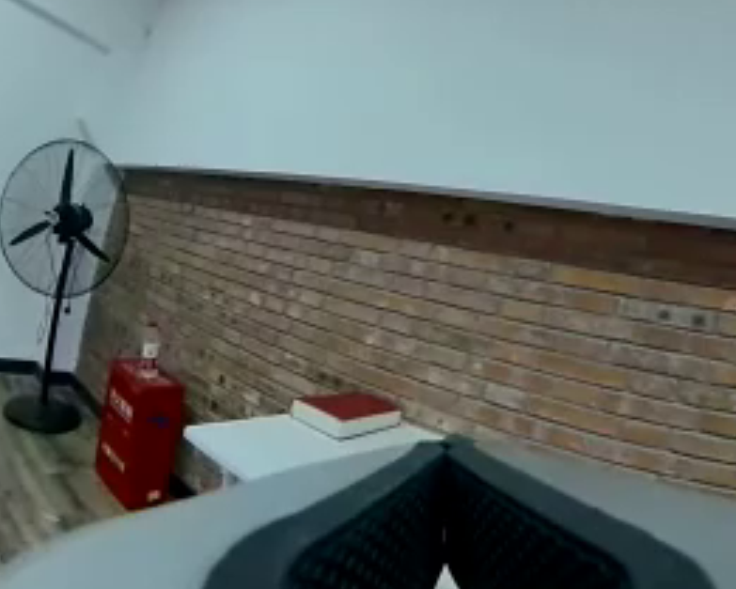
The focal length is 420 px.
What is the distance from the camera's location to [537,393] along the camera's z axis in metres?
1.037

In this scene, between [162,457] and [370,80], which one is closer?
[370,80]

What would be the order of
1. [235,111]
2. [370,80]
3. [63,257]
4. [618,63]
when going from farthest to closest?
[63,257]
[235,111]
[370,80]
[618,63]

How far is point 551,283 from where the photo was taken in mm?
1049

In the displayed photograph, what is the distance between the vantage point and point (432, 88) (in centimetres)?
116.8

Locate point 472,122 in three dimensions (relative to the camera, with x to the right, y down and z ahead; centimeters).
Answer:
(28.1, -47.4, 108.2)

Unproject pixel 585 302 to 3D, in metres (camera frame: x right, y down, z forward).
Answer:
(0.548, 0.031, 0.995)

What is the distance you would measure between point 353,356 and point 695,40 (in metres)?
1.331

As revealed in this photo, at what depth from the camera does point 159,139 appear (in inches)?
81.96

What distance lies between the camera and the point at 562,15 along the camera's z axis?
955 mm

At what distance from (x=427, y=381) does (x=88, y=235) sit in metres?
2.044

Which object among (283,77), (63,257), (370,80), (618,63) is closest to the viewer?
(618,63)

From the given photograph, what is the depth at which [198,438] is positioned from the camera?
82.2 cm

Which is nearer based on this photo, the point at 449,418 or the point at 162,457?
the point at 449,418

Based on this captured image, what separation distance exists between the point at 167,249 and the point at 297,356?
107.6 cm

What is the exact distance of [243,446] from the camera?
2.734ft

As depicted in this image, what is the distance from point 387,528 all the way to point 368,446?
96.0 cm

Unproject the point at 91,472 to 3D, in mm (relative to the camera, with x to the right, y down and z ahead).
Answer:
(-1270, 826, 1779)

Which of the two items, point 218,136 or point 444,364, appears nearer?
point 444,364

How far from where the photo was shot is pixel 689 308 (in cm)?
84.6

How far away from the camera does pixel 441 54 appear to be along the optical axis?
3.830 ft

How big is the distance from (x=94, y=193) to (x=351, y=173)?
5.497 feet

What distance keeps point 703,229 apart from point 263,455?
111.9cm
